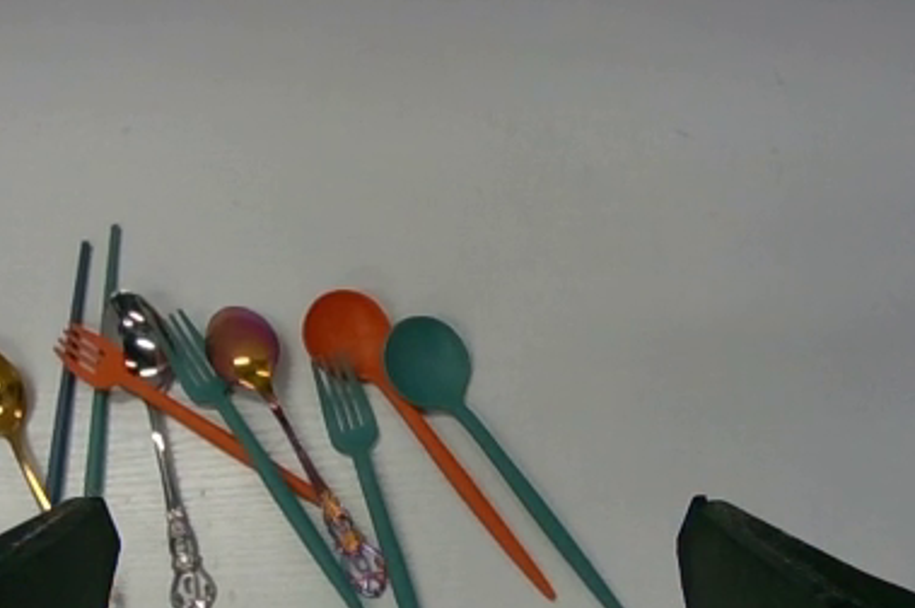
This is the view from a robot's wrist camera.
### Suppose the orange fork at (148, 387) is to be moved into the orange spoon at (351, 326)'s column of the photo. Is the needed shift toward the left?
No

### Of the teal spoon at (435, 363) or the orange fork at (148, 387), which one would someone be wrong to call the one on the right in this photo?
The orange fork

